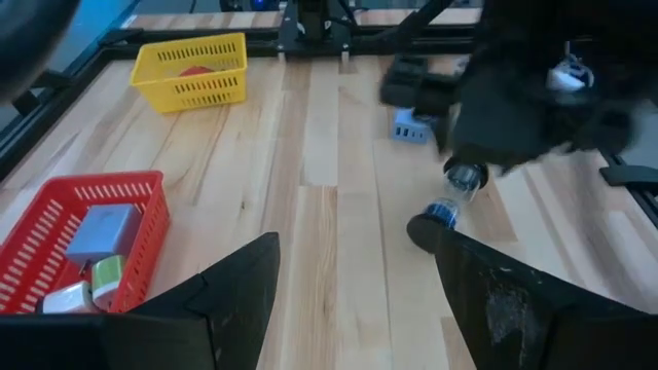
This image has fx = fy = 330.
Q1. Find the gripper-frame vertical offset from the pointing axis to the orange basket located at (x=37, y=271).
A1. 11 centimeters down.

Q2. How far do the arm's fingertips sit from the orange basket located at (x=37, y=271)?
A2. ~33 centimeters.

